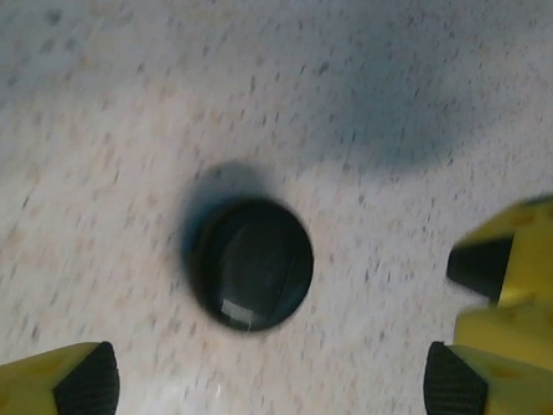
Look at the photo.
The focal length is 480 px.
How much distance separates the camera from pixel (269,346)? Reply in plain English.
19.3 centimetres or so.

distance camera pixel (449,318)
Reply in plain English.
Its depth is about 27.1 centimetres.

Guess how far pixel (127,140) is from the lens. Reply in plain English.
Maybe 15.4 centimetres.

